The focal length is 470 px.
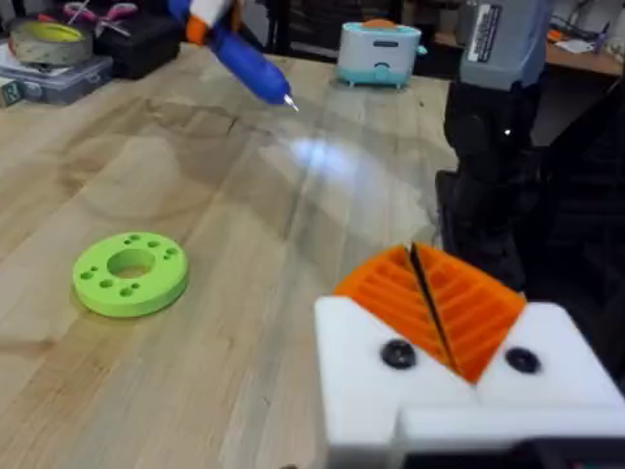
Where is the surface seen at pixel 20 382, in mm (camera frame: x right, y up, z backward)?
(-192, -97, -303)

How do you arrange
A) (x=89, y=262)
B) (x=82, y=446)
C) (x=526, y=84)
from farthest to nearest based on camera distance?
(x=526, y=84) > (x=89, y=262) > (x=82, y=446)

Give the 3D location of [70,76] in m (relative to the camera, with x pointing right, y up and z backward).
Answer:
(-0.335, 0.219, -0.648)

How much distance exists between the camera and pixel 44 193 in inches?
18.74

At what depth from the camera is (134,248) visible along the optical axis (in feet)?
1.294

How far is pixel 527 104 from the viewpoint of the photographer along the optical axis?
1.359 ft

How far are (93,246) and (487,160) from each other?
350 millimetres

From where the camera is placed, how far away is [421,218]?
1.694ft

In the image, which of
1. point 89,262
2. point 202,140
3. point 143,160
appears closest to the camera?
point 89,262

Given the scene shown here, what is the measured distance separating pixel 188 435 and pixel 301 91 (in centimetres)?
61.5

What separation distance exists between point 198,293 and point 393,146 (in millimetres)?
374

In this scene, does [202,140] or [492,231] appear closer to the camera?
[492,231]

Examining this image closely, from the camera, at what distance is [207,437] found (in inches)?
11.39

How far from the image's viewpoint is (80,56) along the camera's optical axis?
678mm

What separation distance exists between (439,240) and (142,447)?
0.333m

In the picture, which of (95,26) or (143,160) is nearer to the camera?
(143,160)

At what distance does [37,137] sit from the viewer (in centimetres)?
56.6

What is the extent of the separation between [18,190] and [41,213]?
5.2cm

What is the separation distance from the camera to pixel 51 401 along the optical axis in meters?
0.295

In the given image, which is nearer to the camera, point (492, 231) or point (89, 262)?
point (89, 262)

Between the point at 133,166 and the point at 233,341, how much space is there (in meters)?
0.285

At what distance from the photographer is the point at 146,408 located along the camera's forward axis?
0.300m

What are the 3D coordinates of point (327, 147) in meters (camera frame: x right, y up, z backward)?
(0.020, 0.114, -0.626)
